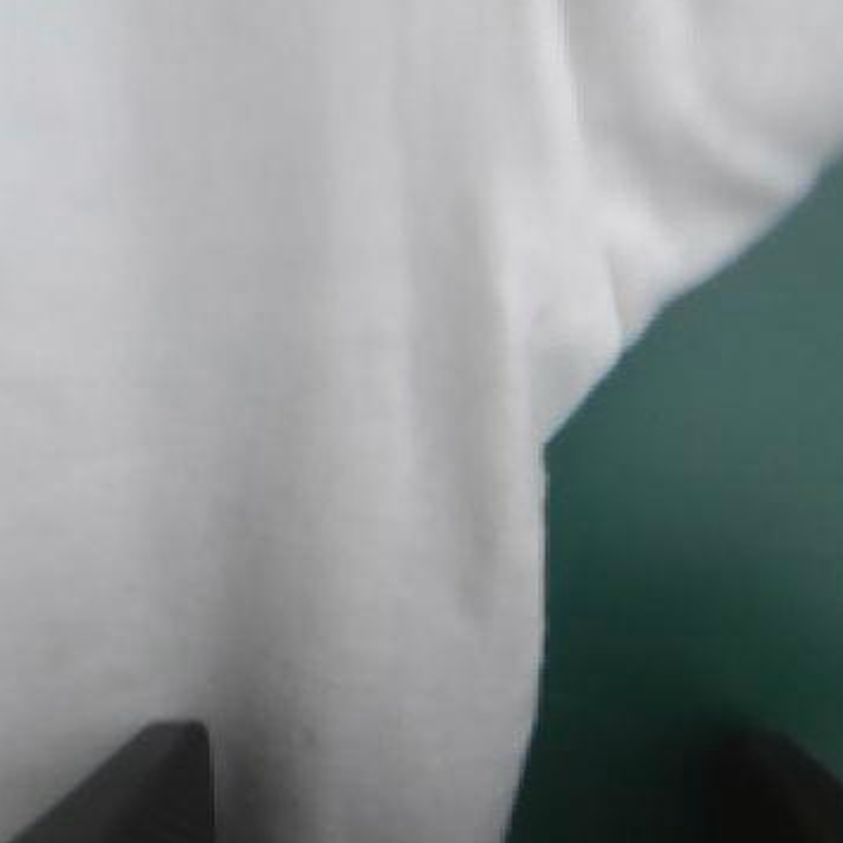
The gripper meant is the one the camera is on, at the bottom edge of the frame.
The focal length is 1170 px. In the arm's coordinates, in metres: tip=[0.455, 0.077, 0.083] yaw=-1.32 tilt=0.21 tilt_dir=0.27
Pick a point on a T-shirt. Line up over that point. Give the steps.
T-shirt: at (53, 348)
Where the gripper would land: (465, 808)
Error right in the picture ≈ -0.042 m
Error up in the picture ≈ 0.047 m
Picture right, in the arm's axes = (cos(yaw), sin(yaw)) = (cos(-1.32), sin(-1.32)) = (0.248, -0.969)
Picture up, in the arm's axes = (-sin(yaw), cos(yaw)) = (0.969, 0.248)
Move = error right × picture right + error up × picture up = -0.042 × (0.248, -0.969) + 0.047 × (0.969, 0.248) = (0.035, 0.052) m
New position = tip + move = (0.455, 0.077) + (0.035, 0.052) = (0.490, 0.129) m
Length of the move = √(0.035² + 0.052²) = 0.063 m
Lined up to begin with (within 0.02 m)? 0.063 ≥ 0.02, so no
